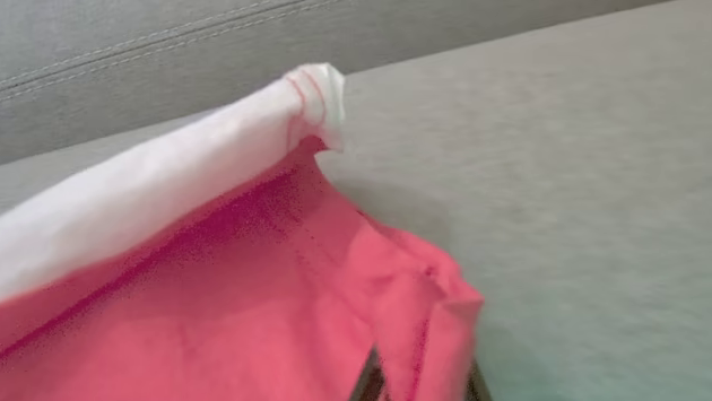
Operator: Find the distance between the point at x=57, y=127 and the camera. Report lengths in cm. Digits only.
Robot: 34.7
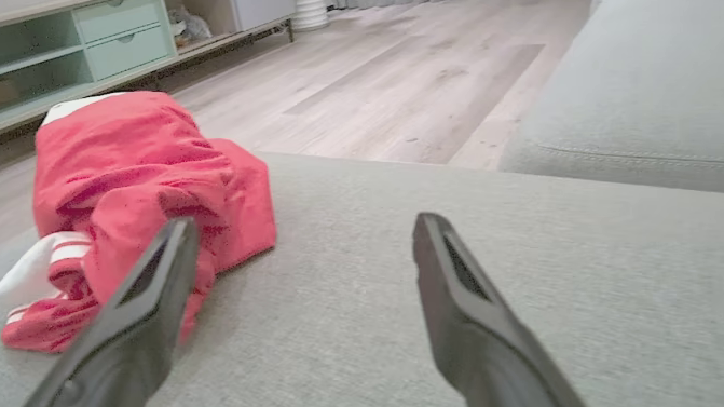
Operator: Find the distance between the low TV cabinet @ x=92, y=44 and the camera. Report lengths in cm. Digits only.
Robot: 202.2
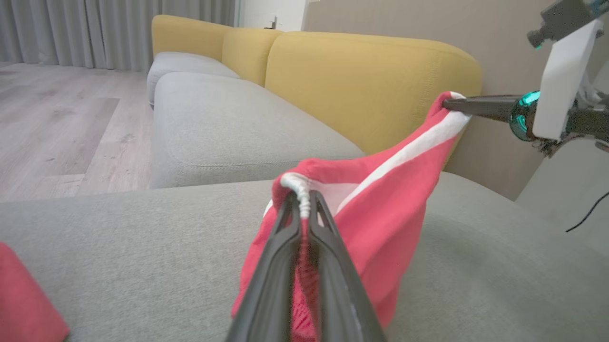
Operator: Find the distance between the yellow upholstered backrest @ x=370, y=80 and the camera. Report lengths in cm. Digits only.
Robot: 74.4
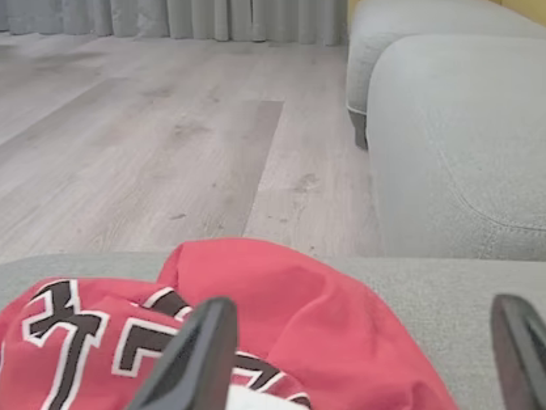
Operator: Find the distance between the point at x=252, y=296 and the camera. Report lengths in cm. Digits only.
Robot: 24.1
